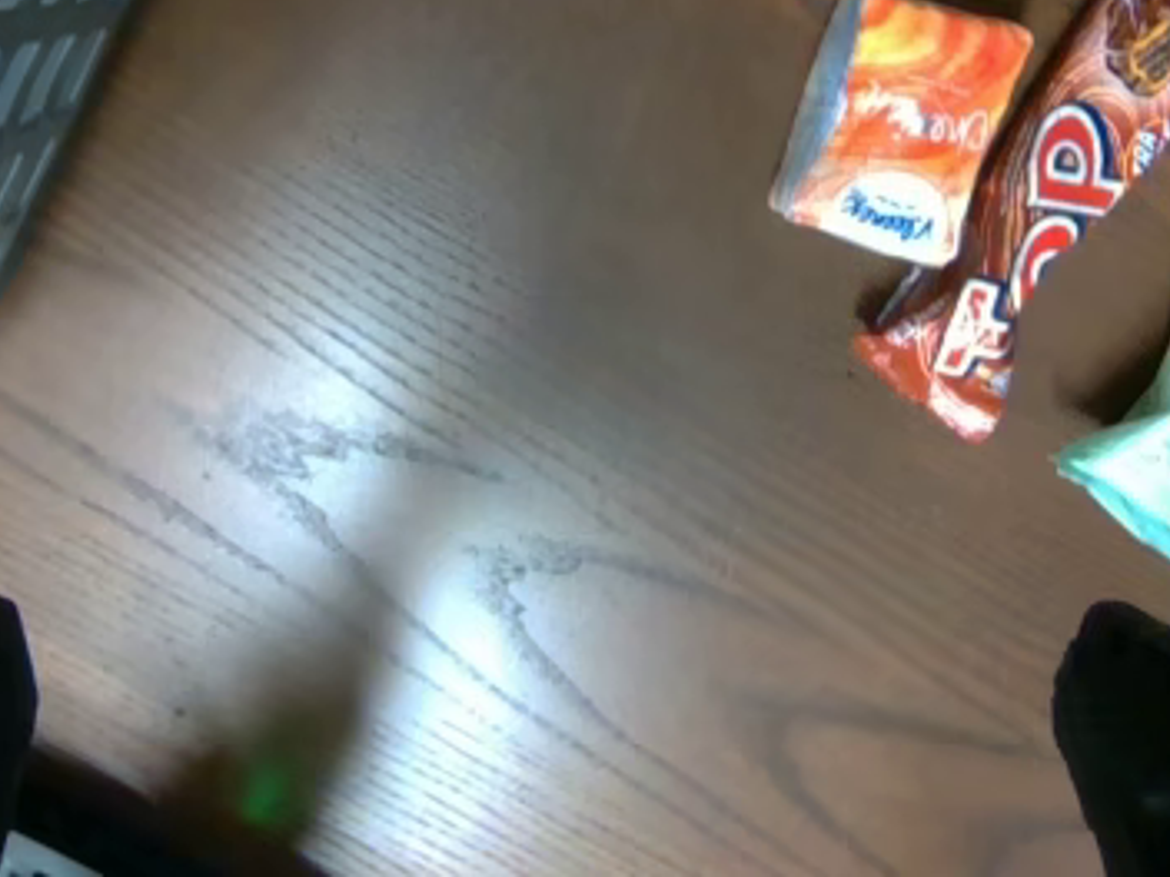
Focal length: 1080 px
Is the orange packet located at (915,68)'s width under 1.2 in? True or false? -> False
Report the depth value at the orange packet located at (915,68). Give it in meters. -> The orange packet located at (915,68) is at a depth of 0.309 m.
